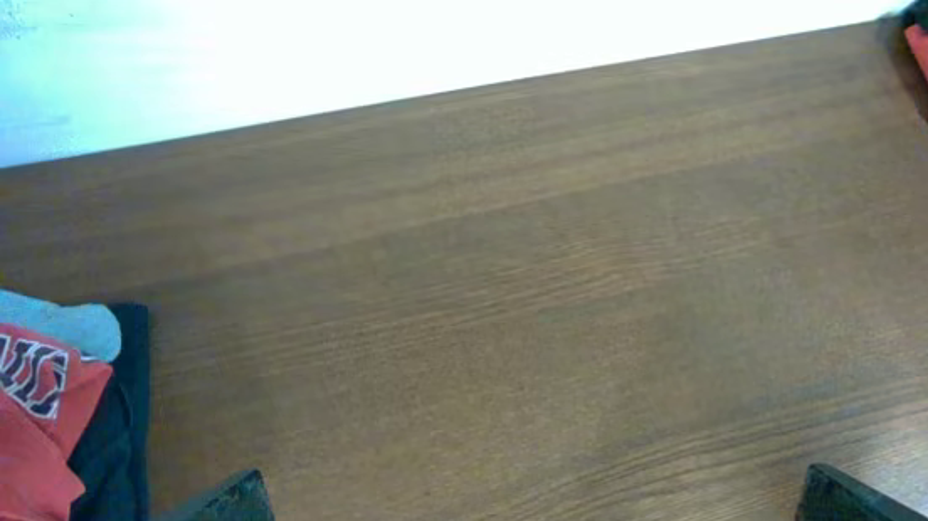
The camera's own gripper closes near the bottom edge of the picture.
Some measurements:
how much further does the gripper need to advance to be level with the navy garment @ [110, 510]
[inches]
about 6.8in
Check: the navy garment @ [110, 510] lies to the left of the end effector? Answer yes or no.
yes
